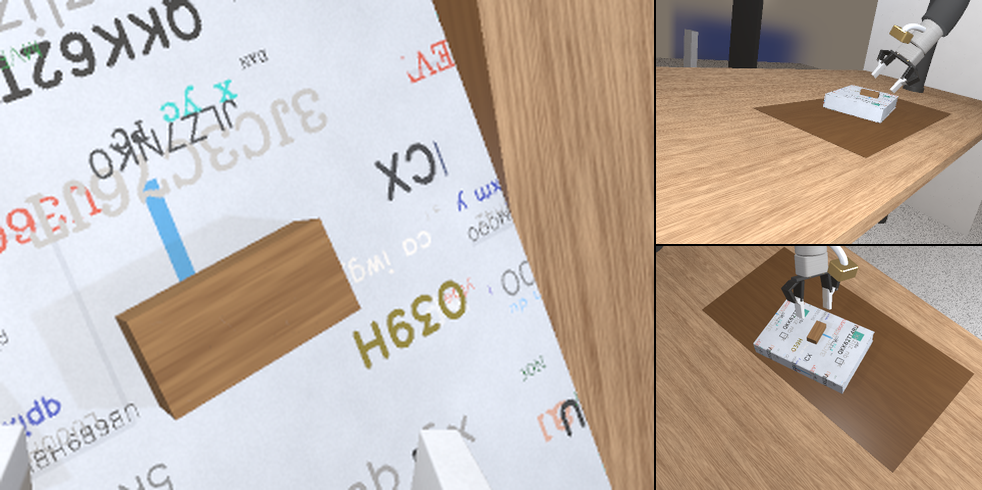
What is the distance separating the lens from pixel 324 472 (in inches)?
6.71

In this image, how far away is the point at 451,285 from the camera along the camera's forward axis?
188mm

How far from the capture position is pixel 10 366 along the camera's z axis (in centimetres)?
13.7

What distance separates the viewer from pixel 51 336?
0.141m

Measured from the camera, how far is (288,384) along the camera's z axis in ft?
0.546

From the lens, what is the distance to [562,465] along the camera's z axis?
0.670 ft

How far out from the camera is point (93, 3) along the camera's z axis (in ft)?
0.479

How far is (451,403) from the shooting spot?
0.188 meters
